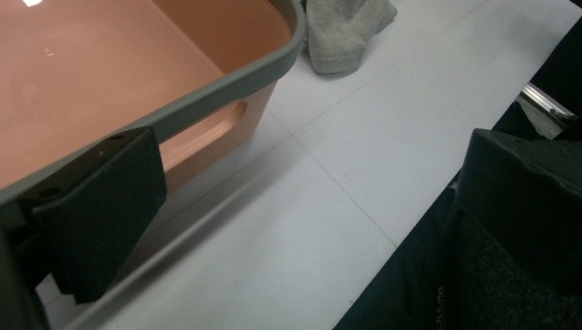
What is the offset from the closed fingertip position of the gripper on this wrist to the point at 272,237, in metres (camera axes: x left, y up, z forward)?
(0.016, -0.048, 0.073)

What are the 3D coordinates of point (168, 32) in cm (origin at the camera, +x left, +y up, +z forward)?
(9.6, 10.3, 23.0)

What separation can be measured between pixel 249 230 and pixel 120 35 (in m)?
0.171

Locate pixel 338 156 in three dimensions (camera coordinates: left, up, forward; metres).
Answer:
(-0.035, 0.007, 0.221)

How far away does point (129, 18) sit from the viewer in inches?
8.88

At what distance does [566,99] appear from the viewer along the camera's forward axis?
1.303m

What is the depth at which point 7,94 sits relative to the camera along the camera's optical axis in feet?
0.568

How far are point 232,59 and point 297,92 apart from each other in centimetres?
5.8

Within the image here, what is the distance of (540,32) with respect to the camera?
0.403 m

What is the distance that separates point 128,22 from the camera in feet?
0.732

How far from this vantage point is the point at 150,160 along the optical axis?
7.9 cm

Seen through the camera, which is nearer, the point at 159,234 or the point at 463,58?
the point at 159,234

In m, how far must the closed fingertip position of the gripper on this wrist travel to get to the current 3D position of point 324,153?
0.113

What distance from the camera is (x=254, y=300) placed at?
0.162 meters

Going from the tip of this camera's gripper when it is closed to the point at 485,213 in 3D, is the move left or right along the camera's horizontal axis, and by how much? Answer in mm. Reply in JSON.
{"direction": "right", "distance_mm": 47}

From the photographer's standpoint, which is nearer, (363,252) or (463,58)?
(363,252)

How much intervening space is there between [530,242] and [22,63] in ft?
0.862

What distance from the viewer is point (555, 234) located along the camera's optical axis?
0.202 feet

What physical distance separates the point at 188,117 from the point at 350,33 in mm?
194

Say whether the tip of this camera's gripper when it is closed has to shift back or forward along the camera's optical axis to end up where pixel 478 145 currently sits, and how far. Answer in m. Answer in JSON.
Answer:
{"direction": "back", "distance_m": 0.027}

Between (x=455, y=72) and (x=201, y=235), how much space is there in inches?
11.74

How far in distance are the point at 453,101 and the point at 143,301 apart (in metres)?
0.301

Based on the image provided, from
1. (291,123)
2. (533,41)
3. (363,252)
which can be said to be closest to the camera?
(363,252)

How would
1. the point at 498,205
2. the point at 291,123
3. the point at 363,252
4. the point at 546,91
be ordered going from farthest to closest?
1. the point at 546,91
2. the point at 291,123
3. the point at 363,252
4. the point at 498,205

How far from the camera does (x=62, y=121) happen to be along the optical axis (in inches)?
6.85

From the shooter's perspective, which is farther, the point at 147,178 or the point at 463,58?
the point at 463,58

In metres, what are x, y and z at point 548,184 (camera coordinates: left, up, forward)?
(-0.054, -0.004, 0.062)
